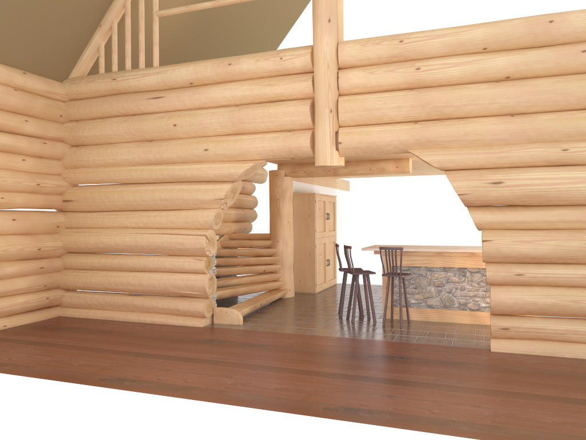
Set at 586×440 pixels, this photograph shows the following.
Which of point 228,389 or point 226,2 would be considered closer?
point 228,389

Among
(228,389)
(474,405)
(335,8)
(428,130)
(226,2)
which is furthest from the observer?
(226,2)

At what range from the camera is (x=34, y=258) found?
356 inches

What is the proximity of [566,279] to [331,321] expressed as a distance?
149 inches

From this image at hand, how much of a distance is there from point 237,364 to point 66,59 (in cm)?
663

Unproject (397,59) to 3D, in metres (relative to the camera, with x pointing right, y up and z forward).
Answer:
(1.54, 2.35, 7.46)

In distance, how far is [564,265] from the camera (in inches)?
261

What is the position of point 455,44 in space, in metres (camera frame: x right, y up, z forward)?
(2.27, 2.45, 7.11)

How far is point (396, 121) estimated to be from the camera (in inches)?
294

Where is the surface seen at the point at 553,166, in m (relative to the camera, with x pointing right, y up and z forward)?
(3.48, 0.71, 6.78)

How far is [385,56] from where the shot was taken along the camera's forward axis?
7470 millimetres

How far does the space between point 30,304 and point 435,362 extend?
6.88 m

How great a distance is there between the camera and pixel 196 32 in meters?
11.5

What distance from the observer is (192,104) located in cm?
865

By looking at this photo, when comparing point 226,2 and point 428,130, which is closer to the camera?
point 428,130

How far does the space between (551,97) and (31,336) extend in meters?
8.30

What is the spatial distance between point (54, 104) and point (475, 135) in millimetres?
7344

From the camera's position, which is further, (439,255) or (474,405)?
(439,255)

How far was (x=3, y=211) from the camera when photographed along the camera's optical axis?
8608 millimetres

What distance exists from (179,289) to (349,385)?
4105 millimetres

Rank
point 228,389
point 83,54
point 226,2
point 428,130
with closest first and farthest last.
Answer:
point 228,389 → point 428,130 → point 226,2 → point 83,54

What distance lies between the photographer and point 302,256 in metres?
12.3

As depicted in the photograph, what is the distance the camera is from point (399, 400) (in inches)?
198
